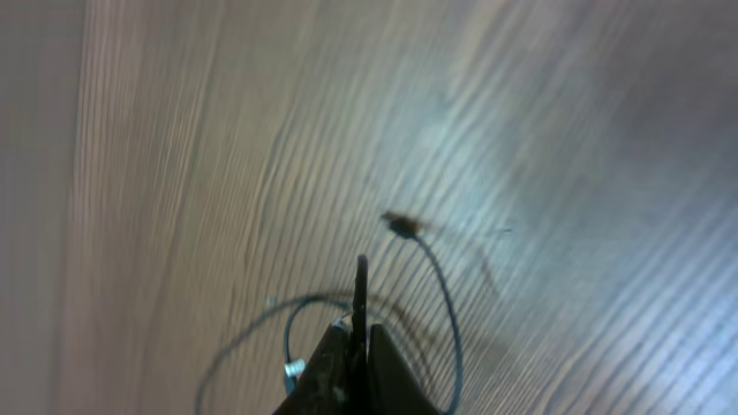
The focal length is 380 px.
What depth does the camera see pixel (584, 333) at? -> About 261 mm
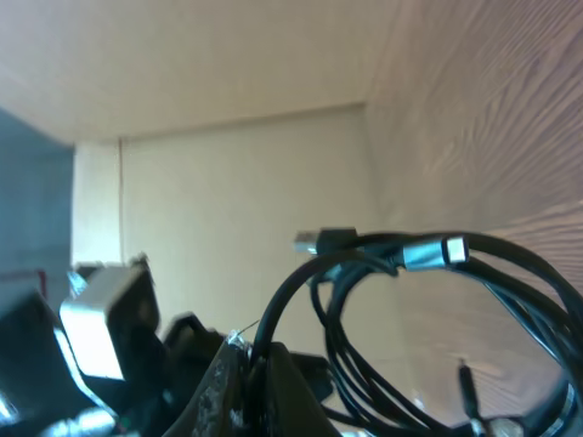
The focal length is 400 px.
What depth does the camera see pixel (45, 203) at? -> About 2341 mm
